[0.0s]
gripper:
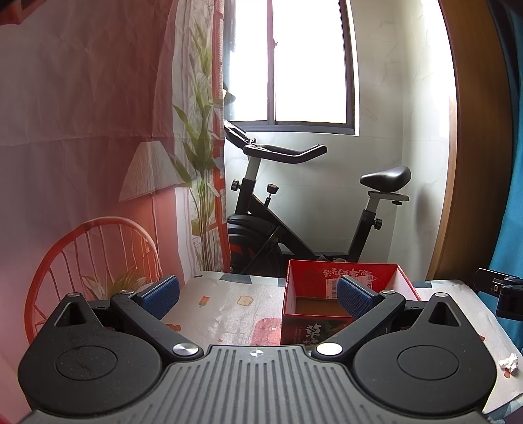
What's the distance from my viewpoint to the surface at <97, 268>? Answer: Approx. 36.5 cm.
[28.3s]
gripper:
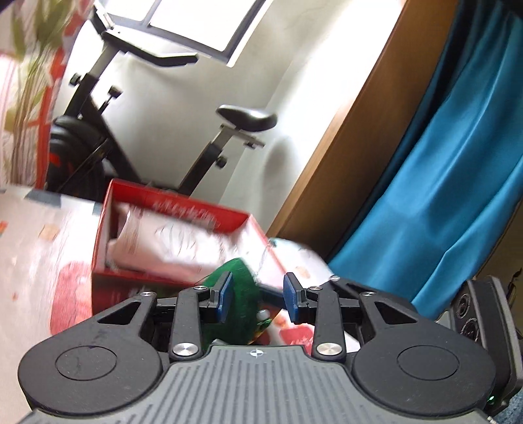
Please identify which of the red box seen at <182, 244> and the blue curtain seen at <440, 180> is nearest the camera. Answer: The red box.
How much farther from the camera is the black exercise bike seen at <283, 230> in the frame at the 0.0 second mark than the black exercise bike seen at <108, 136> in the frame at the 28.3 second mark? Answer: 39.3 cm.
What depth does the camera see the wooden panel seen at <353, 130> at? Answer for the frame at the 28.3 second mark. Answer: Approx. 72.8 cm.
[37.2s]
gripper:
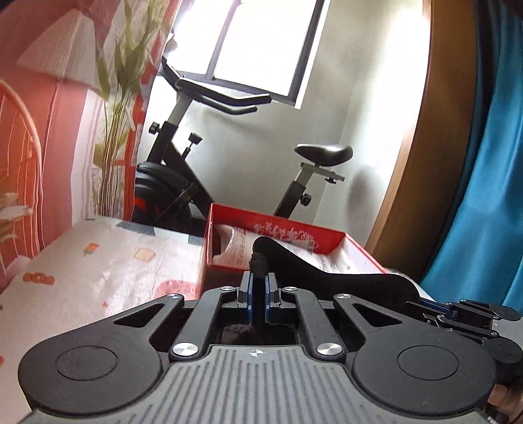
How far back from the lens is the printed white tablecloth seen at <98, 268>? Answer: Approx. 36.2 cm.
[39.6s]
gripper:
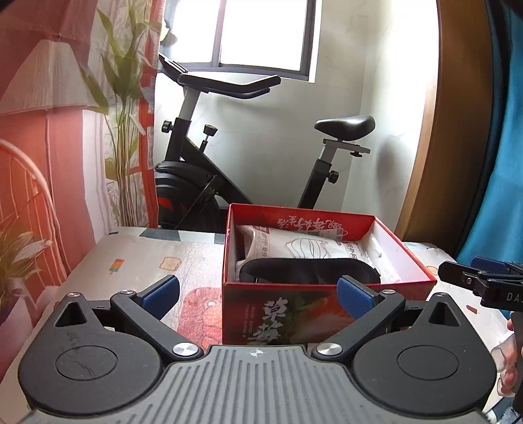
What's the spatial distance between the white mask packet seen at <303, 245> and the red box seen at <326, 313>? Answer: Approx. 15.9 cm.
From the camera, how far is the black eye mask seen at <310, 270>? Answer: Approx. 34.6 cm.
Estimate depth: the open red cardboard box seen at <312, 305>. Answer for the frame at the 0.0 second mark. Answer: Approx. 61.9 cm.
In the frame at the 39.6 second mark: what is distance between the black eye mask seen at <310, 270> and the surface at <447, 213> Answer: Approx. 68.8 cm.
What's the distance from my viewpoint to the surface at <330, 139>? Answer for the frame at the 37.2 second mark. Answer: Approx. 123.1 cm.
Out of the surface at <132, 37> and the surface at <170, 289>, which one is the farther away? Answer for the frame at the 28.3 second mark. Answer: The surface at <132, 37>.
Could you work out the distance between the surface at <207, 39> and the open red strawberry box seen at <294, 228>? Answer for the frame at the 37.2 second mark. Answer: Approx. 127.6 cm.
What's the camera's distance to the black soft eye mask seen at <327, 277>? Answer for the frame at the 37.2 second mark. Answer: Approx. 19.0 cm.
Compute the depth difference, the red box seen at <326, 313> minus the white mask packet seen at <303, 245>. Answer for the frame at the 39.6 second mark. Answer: Approx. -14.3 cm.
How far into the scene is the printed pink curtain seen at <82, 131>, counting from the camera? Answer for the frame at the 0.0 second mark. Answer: Approx. 30.4 cm.
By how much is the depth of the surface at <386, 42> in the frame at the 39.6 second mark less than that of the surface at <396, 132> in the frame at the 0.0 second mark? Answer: 38.0 cm.
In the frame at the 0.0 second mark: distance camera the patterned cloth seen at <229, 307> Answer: Approx. 63.0 cm.
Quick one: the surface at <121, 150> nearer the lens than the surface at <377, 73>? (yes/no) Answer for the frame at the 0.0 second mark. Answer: Yes.
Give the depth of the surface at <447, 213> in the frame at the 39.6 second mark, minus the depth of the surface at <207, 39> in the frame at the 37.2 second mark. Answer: -43.6 cm.
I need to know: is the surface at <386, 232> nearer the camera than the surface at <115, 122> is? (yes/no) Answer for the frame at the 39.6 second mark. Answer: Yes.
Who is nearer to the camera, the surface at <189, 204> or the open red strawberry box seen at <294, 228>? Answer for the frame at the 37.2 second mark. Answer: The open red strawberry box seen at <294, 228>.
